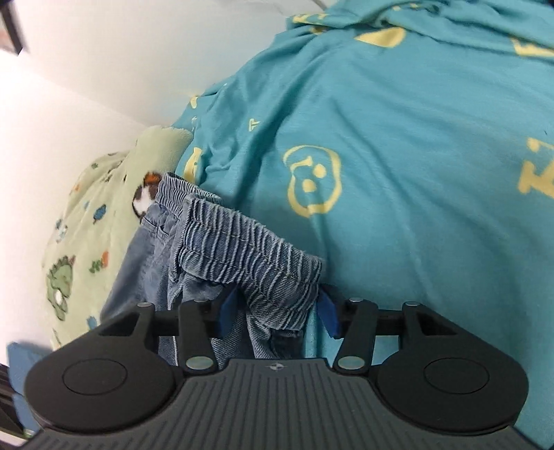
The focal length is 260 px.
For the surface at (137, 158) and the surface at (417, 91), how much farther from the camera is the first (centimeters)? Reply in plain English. Taking the surface at (417, 91) as the reference, the surface at (137, 158) is farther away by 31.9 centimeters.
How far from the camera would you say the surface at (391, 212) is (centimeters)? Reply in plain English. The picture puts the surface at (391, 212) at a depth of 13.4 centimeters.
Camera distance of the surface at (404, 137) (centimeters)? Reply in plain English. Looking through the camera, the surface at (404, 137) is about 14.1 centimeters away.
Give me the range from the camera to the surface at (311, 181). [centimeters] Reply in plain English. The depth of the surface at (311, 181) is 19.0 centimeters.
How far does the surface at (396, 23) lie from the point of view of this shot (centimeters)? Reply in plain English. The surface at (396, 23) is at a depth of 17.6 centimeters.
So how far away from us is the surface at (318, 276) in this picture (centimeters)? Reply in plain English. Along the camera's viewing axis, the surface at (318, 276) is 12.9 centimeters out.
